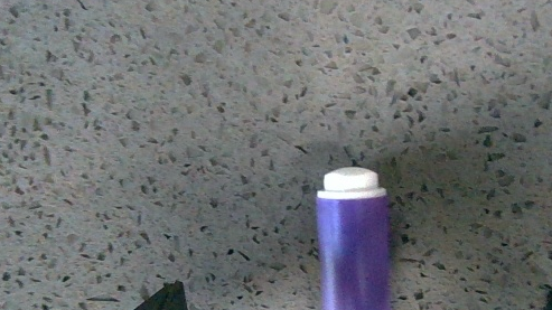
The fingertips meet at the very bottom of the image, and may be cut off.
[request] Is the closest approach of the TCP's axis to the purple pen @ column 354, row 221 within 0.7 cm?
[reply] No.
